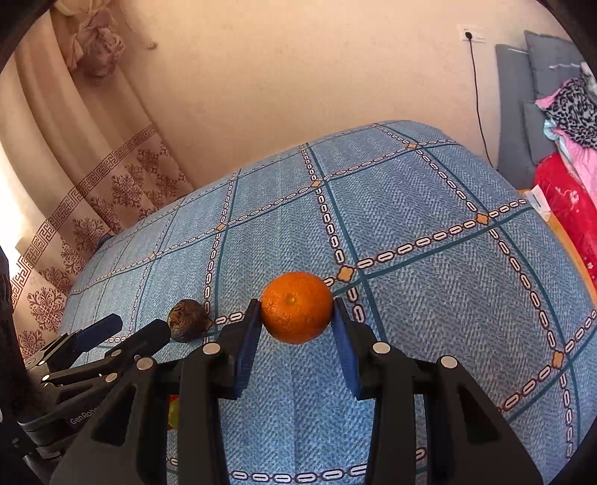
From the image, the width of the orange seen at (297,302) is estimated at 3.5 centimeters.
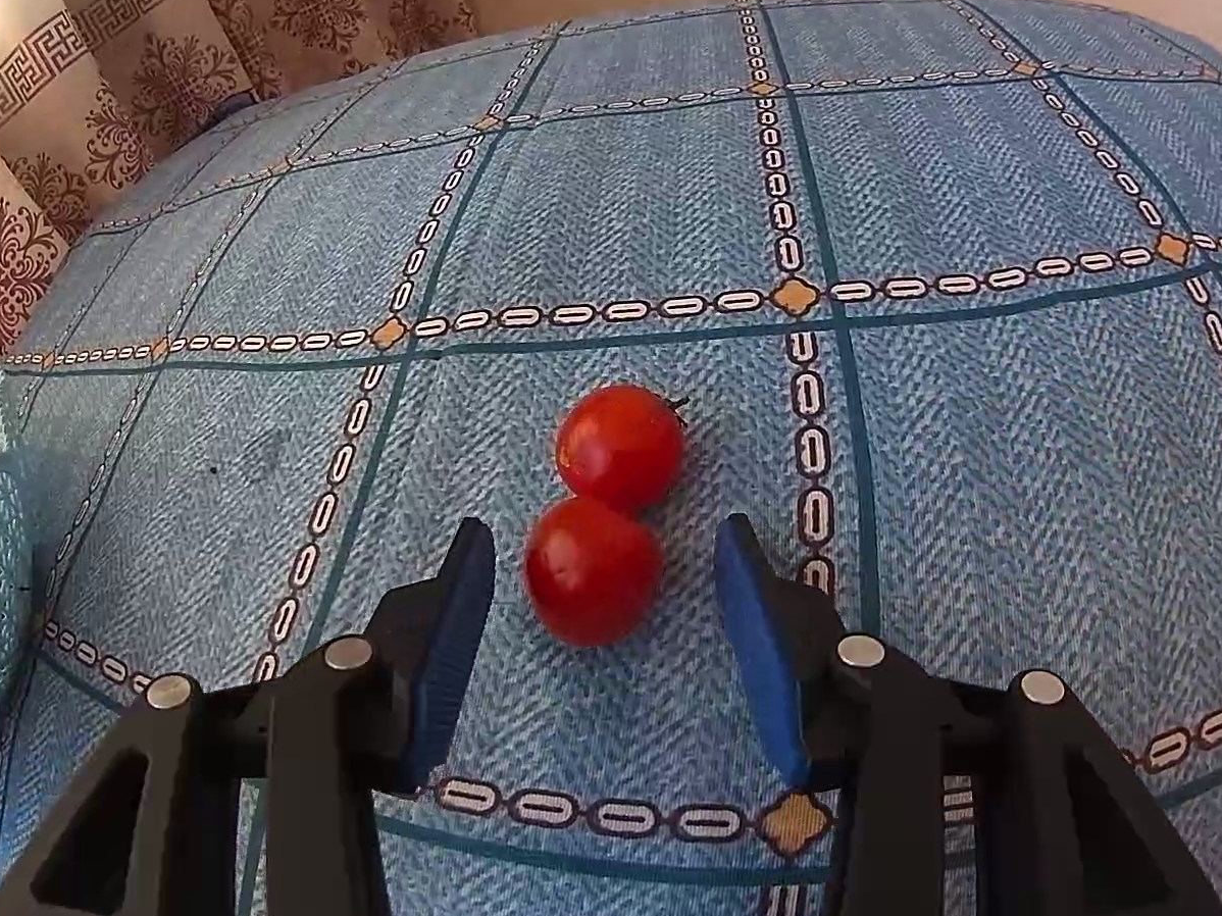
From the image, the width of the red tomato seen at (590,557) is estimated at 2.6 centimeters.
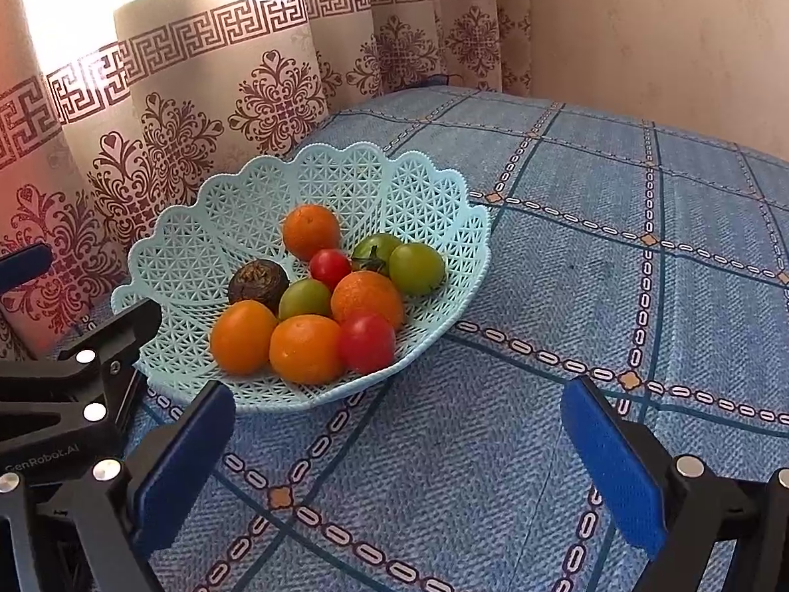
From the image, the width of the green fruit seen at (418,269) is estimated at 2.9 centimeters.
